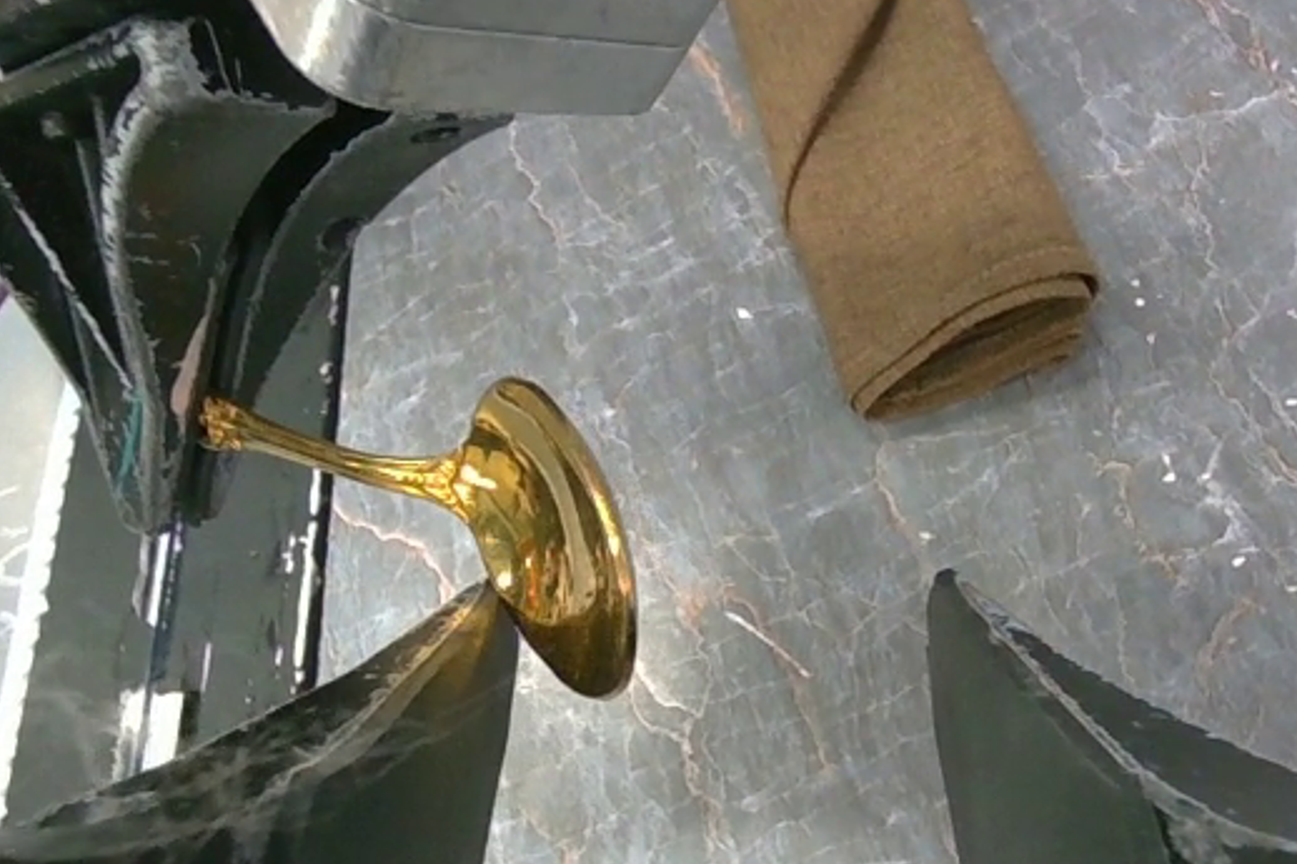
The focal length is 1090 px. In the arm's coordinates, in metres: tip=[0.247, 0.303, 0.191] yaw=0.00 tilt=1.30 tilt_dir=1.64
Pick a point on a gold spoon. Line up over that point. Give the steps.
Gold spoon: at (519, 484)
Going straight down, the gripper lands at: (719, 603)
Offset right in the picture: about -0.016 m
Offset up in the picture: about 0.006 m
Picture right, in the arm's axes = (cos(yaw), sin(yaw)) = (cos(0.00), sin(0.00)) = (1.000, 0.000)
Picture up, in the arm's axes = (-sin(yaw), cos(yaw)) = (0.000, 1.000)
Move = offset right * picture right + offset up * picture up = -0.016 * (1.000, 0.000) + 0.006 * (0.000, 1.000) = (-0.016, 0.006) m
Goal = tip + move = (0.247, 0.303) + (-0.016, 0.006) = (0.231, 0.309) m
Distance to move = sqrt((-0.016)^2 + 0.006^2) = 0.017 m
Already lined up (within 0.02 m)? 0.017 < 0.02, so yes
